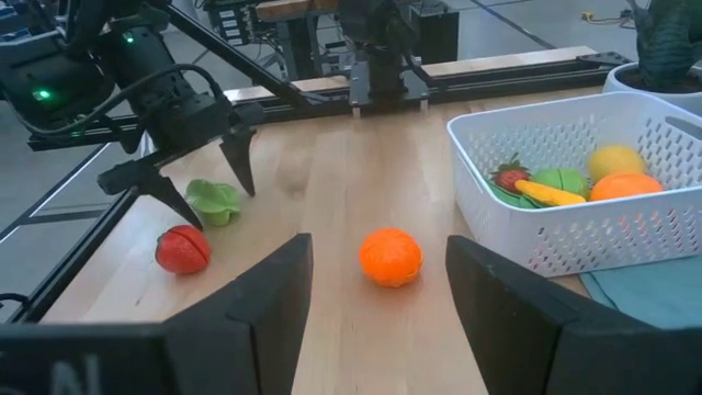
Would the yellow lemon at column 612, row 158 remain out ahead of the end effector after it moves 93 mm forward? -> yes
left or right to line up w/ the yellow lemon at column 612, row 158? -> To line up with the yellow lemon at column 612, row 158, the gripper must shift right.
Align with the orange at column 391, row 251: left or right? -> To line up with the orange at column 391, row 251, the gripper must shift right.
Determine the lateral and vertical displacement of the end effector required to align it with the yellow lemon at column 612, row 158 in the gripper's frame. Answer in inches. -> The sideways and vertical offset from the gripper's axis to the yellow lemon at column 612, row 158 is 9.4 in to the right and 1.2 in down.
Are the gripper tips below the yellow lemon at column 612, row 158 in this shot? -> Yes.
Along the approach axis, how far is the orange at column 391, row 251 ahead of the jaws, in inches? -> Ignoring sideways offset, the orange at column 391, row 251 is ahead of the fingertips along the gripper's axis by 6.3 in.
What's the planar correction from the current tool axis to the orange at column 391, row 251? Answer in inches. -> The sideways and vertical offset from the gripper's axis to the orange at column 391, row 251 is 0.9 in to the right and 3.5 in down.
